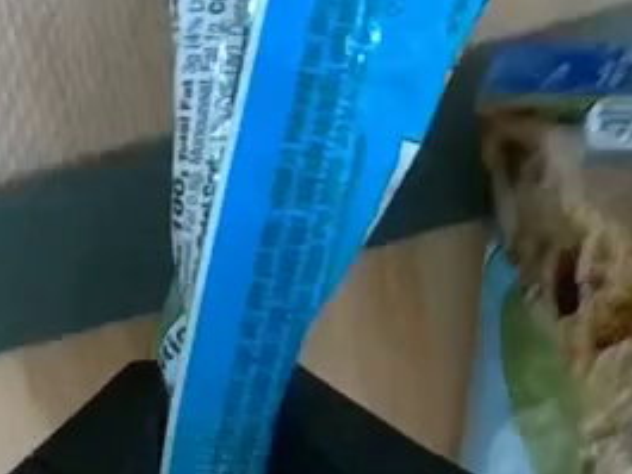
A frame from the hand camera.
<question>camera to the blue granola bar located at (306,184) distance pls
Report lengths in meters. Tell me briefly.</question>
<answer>Approximately 0.086 meters.</answer>
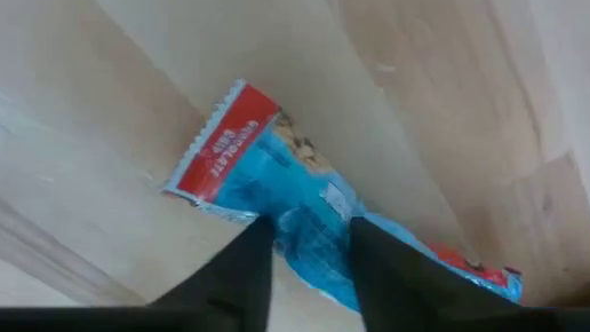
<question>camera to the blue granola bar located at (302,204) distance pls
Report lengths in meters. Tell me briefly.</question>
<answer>Approximately 0.103 meters.</answer>
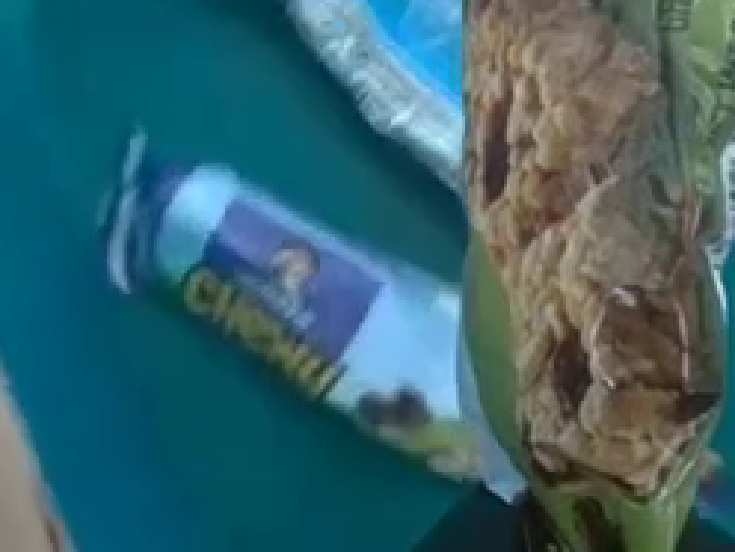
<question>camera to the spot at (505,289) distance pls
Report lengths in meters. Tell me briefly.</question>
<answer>Approximately 0.079 meters.</answer>
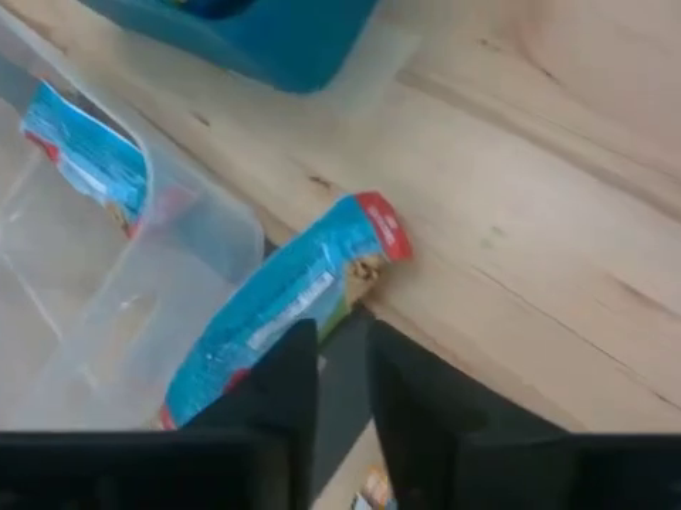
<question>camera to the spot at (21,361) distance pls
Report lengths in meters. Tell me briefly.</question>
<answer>Approximately 0.248 meters.</answer>
